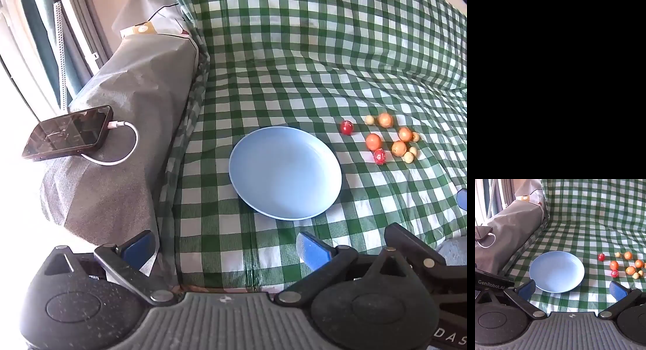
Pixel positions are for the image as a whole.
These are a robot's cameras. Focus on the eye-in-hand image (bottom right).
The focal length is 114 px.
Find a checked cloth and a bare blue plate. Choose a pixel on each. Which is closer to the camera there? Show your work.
Checked cloth: at (604, 213), depth: about 67.4 cm
Bare blue plate: at (537, 272), depth: about 39.5 cm
Depths: 39.5 < 67.4
Closer: bare blue plate
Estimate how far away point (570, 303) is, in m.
0.33
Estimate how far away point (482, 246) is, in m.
0.29
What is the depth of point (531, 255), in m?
0.48
